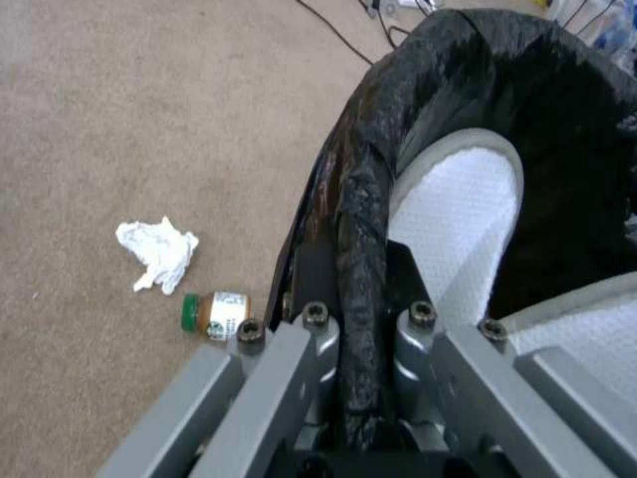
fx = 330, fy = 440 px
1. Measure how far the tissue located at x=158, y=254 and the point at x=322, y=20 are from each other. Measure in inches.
Around 36 inches.
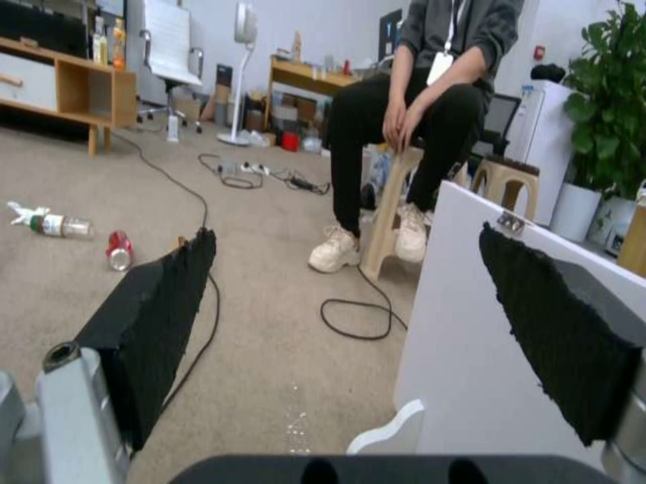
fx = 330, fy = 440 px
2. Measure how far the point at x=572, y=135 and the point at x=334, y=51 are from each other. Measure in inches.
Around 121 inches.
